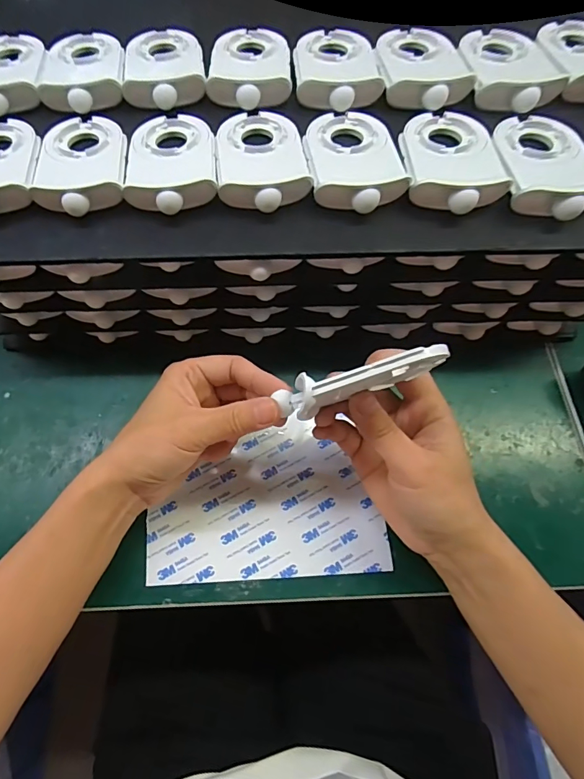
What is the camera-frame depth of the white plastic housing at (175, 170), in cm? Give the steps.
Edge pixels: (172, 116), (172, 215)
Physical span parallel to the image plane ≈ 6.5 cm
Apparent span = 215 - 116 = 99 px
Focal length ≈ 430 px
Depth = focal length × physical span / apparent span = 430 × 6.5 / 99 = 28.2 cm
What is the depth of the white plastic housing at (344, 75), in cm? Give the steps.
Edge pixels: (295, 82), (384, 82)
Physical span parallel to the image plane ≈ 6.3 cm
Apparent span = 384 - 295 = 89 px
Depth = focal length × physical span / apparent span = 430 × 6.3 / 89 = 30.4 cm
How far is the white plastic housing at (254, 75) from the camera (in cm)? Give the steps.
Edge pixels: (206, 84), (292, 84)
Physical span parallel to the image plane ≈ 6.2 cm
Apparent span = 292 - 206 = 86 px
Depth = focal length × physical span / apparent span = 430 × 6.2 / 86 = 31.0 cm
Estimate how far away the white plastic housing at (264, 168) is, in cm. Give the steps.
Edge pixels: (265, 111), (265, 213)
Physical span parallel to the image plane ≈ 6.6 cm
Apparent span = 213 - 111 = 102 px
Depth = focal length × physical span / apparent span = 430 × 6.6 / 102 = 27.8 cm
